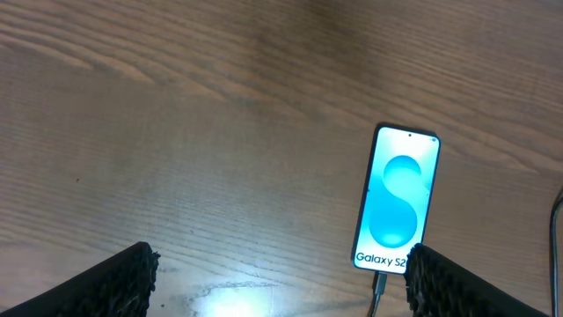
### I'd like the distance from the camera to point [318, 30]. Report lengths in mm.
303 mm

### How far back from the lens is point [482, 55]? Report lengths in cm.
32.5 cm

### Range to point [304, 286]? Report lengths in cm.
30.8 cm

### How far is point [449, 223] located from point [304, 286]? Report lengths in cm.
18.1 cm

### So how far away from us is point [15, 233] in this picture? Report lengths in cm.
27.5 cm

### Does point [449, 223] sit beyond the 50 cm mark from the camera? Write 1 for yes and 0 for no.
0

